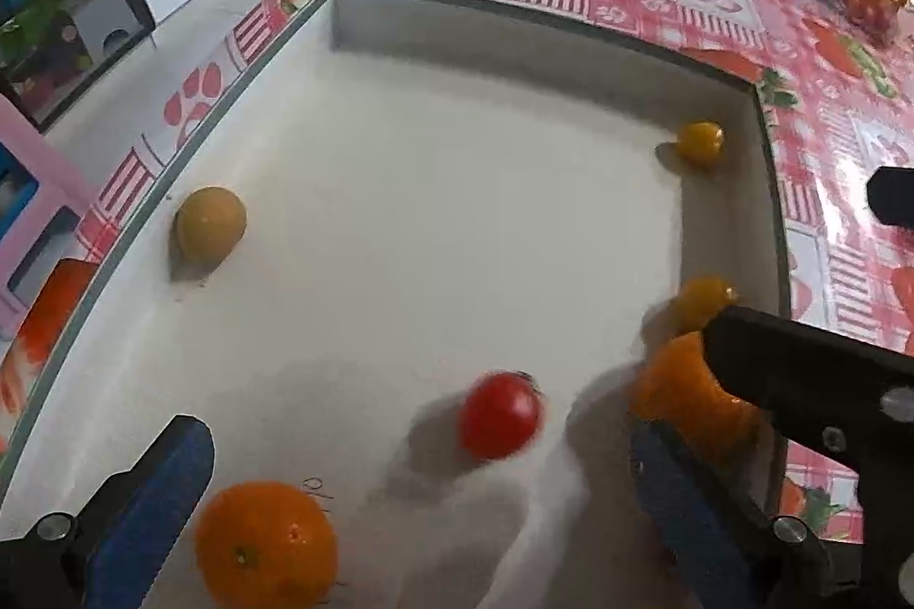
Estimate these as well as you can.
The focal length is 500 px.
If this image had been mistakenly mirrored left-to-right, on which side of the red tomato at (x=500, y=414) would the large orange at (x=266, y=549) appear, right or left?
right
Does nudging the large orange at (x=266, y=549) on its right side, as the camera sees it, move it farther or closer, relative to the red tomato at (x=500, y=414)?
farther
